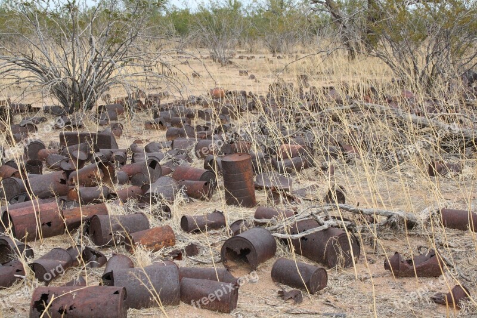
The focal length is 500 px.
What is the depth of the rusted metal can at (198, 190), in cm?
488.7
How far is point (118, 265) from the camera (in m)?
3.182
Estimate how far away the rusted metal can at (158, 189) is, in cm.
470.3
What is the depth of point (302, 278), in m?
3.182
